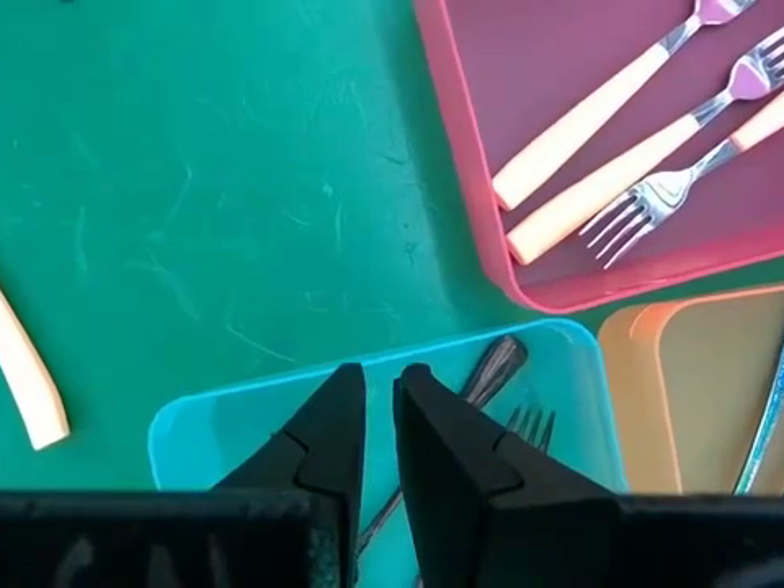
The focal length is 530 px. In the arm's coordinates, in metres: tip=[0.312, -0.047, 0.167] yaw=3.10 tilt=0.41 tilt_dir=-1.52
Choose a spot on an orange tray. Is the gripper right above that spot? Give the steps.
Orange tray: pixel (681, 409)
Spot straight below the gripper: (363, 348)
Gap right in the image ~ 0.162 m
Gap up in the image ~ -0.031 m
Image right, in the arm's axes = (cos(yaw), sin(yaw)) = (cos(3.10), sin(3.10)) = (-0.999, 0.042)
Image up, in the arm's axes = (-sin(yaw), cos(yaw)) = (-0.042, -0.999)
Move = gap right * image right + gap up * image up = 0.162 * (-0.999, 0.042) + (-0.031) * (-0.042, -0.999) = (-0.161, 0.038) m
Goal = tip + move = (0.312, -0.047) + (-0.161, 0.038) = (0.151, -0.009) m
Distance to move = sqrt((-0.161)**2 + 0.038**2) = 0.165 m
Lined up (within 0.02 m)? 0.165 >= 0.02, so no
